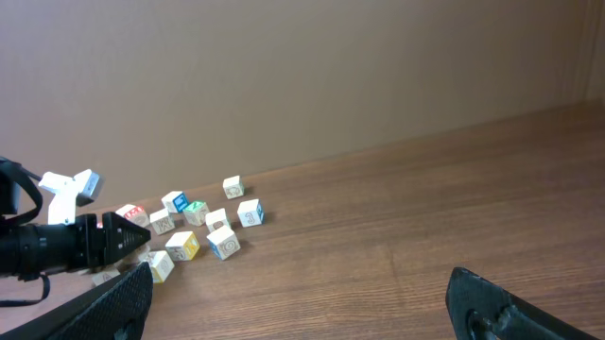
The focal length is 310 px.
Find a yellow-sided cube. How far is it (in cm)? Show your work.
Pixel: (183, 245)
Endpoints: (165, 246), (199, 246)
Span in pixels = 199 − 165 = 34 px
True span ≈ 4.5 cm
Depth = focal length × true span ÷ span in pixels = 310 × 4.5 ÷ 34 = 41.0 cm
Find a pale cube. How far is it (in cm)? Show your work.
Pixel: (196, 211)
Endpoints: (196, 201), (196, 225)
Span in pixels = 225 − 201 = 24 px
True span ≈ 3.9 cm
Depth = focal length × true span ÷ span in pixels = 310 × 3.9 ÷ 24 = 50.4 cm
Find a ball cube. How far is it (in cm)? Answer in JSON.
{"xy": [232, 183], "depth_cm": 55.4}
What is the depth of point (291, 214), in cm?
46.8
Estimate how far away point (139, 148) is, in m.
0.626
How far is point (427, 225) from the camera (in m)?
0.371
